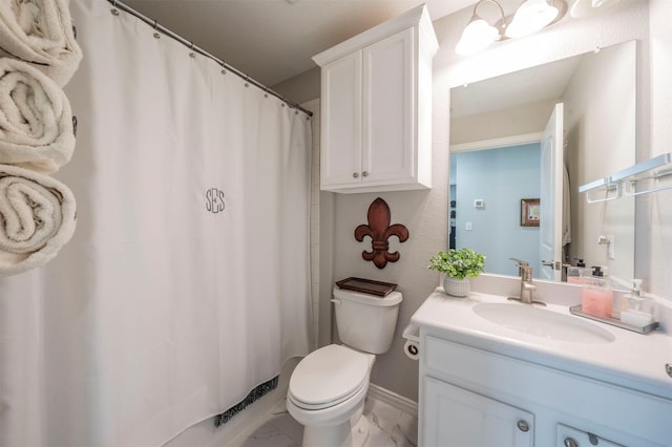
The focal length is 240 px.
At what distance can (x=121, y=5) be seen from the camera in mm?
890

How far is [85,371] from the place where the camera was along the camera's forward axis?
2.71ft

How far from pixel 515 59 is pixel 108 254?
6.38 ft

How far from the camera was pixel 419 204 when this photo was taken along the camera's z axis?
4.66 feet

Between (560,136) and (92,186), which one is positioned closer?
(92,186)

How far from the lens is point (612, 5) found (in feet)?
3.19

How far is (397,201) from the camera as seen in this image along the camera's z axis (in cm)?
149

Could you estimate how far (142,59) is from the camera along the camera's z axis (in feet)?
3.10

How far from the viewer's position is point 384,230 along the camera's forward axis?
152 cm

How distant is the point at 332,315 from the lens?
5.85 ft

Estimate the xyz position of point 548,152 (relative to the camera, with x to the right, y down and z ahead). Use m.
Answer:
(0.97, -0.32, 1.10)

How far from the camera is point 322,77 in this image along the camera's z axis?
1.41 metres

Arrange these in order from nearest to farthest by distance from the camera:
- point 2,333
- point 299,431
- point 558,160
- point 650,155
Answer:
1. point 2,333
2. point 650,155
3. point 558,160
4. point 299,431

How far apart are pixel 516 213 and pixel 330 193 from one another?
1.08 meters

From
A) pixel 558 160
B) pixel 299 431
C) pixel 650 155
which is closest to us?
pixel 650 155

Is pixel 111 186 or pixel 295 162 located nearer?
pixel 111 186

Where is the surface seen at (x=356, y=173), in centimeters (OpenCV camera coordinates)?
(11, -27, 130)

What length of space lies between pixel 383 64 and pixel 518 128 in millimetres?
738

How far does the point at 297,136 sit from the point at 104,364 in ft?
4.86

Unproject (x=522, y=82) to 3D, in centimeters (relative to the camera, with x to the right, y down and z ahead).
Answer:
(90, -68, 116)

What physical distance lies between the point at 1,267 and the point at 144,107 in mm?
831

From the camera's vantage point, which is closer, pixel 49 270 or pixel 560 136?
pixel 49 270

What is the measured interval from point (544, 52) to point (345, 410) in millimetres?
1838
